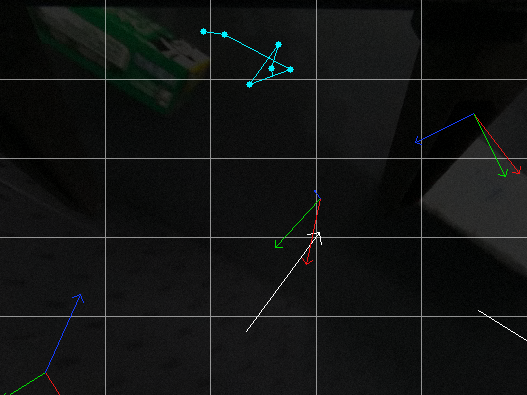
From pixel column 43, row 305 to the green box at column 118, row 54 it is 14.4cm.
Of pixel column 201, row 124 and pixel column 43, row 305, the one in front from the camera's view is pixel column 43, row 305.
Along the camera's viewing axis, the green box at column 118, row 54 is 19.7cm out.
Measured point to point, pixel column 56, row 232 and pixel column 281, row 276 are 17.4cm apart.
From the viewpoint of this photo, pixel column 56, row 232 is 23.4cm away.
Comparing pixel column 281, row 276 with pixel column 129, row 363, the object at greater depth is pixel column 281, row 276.
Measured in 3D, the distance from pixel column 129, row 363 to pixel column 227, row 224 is 12.7cm.
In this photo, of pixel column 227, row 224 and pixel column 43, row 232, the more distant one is pixel column 227, row 224.
